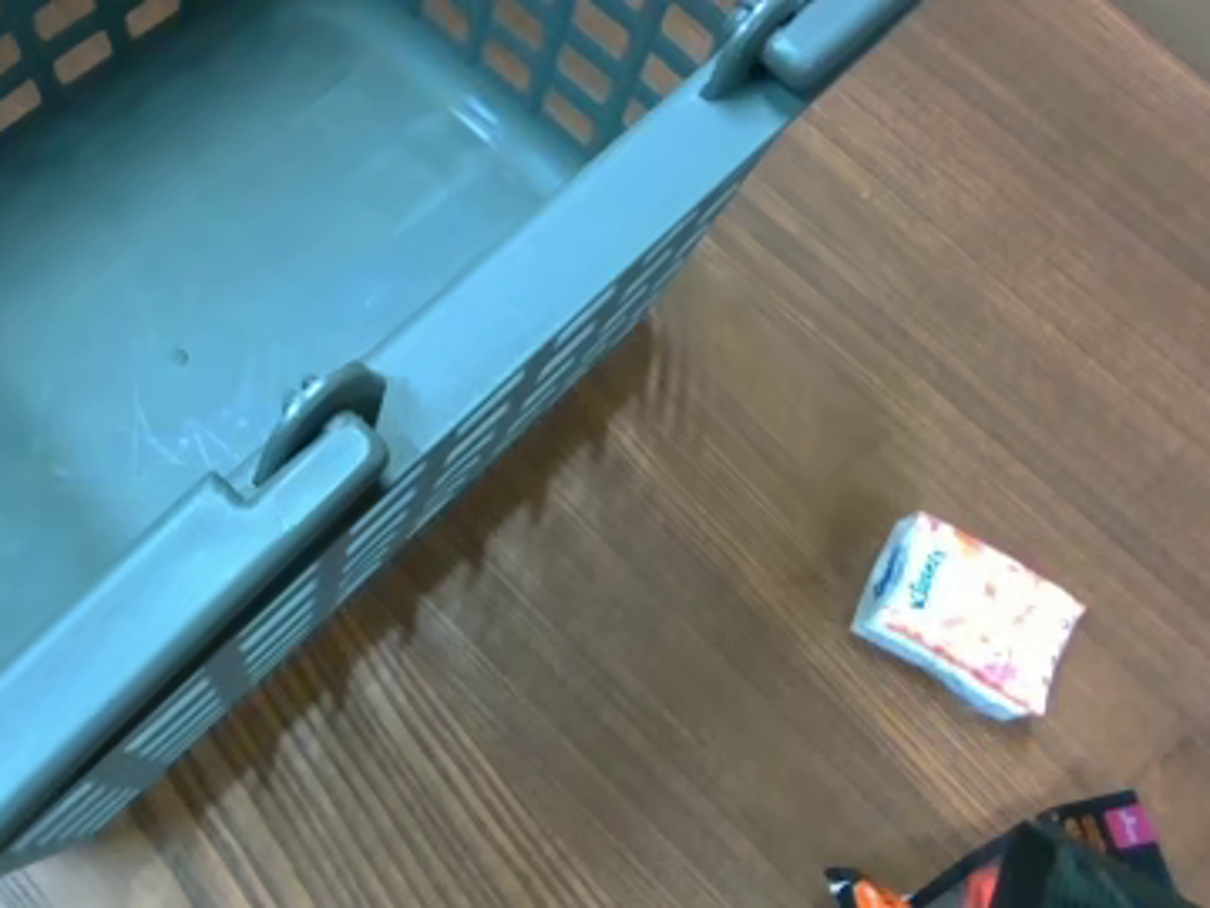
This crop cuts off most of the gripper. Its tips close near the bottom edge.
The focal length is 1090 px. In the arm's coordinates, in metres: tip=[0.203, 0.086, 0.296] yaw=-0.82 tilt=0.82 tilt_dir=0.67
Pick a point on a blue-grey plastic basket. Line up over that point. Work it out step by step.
Blue-grey plastic basket: at (18, 250)
Spot straight below the gripper: (372, 905)
Error right in the image: about -0.147 m
Error up in the image: about 0.238 m
Image right, in the arm's axes = (cos(yaw), sin(yaw)) = (cos(-0.82), sin(-0.82)) = (0.682, -0.731)
Image up, in the arm's axes = (-sin(yaw), cos(yaw)) = (0.731, 0.682)
Move = error right * image right + error up * image up = -0.147 * (0.682, -0.731) + 0.238 * (0.731, 0.682) = (0.074, 0.270) m
New position = tip + move = (0.203, 0.086) + (0.074, 0.270) = (0.277, 0.356) m
Length of the move = sqrt(0.074^2 + 0.270^2) = 0.280 m
Lined up before the move (within 0.02 m)? 0.280 >= 0.02, so no
